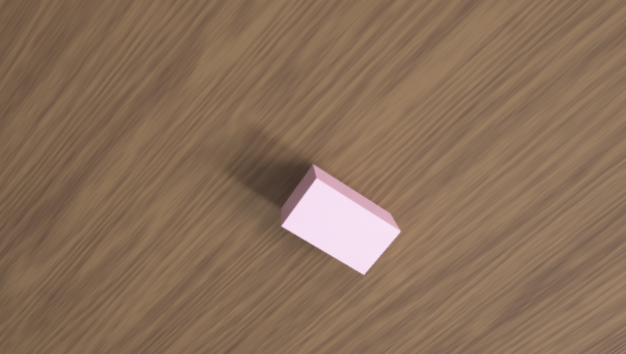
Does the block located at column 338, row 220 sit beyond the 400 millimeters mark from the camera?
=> no
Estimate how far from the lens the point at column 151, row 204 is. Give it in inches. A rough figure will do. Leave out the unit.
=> 8
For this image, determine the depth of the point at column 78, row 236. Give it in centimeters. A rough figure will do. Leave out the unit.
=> 19
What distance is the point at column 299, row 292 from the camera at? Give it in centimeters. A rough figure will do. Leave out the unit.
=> 21
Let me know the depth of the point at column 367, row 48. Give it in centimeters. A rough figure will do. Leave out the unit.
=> 18
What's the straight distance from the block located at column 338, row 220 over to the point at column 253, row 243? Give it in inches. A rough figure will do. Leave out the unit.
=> 2
